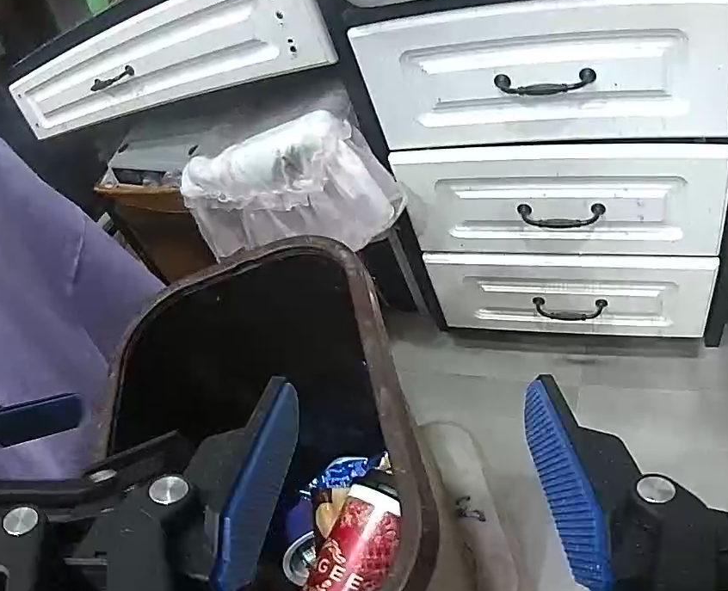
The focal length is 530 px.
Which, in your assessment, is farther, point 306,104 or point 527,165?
point 306,104

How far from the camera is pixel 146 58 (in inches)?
26.86

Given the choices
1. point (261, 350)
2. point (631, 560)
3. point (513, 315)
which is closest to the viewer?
point (631, 560)

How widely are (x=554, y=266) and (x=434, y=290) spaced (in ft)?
0.672

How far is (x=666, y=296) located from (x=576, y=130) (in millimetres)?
296

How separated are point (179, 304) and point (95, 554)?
0.364 meters

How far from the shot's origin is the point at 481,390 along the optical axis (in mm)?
873

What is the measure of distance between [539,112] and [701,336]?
52.0 cm

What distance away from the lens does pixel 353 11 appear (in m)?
0.545

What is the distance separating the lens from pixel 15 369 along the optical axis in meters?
0.306

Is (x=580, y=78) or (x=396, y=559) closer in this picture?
(x=396, y=559)

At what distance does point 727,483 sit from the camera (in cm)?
59.8

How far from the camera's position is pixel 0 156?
390 mm

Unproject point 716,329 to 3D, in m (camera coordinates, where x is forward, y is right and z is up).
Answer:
(0.685, 0.539, -0.063)

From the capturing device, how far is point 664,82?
45.3cm

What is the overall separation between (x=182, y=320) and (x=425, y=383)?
0.583m

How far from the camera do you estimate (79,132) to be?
111.1 centimetres

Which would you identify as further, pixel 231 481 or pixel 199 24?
pixel 199 24

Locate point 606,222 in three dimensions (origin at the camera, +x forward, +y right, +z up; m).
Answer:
(0.612, 0.303, 0.089)

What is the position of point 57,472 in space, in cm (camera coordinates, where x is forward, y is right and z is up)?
(31.0, -21.5, -12.6)

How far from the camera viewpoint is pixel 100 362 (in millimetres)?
444

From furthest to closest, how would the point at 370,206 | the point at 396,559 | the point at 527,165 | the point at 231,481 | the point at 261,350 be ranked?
the point at 370,206 → the point at 527,165 → the point at 261,350 → the point at 396,559 → the point at 231,481

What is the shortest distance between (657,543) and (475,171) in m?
0.606
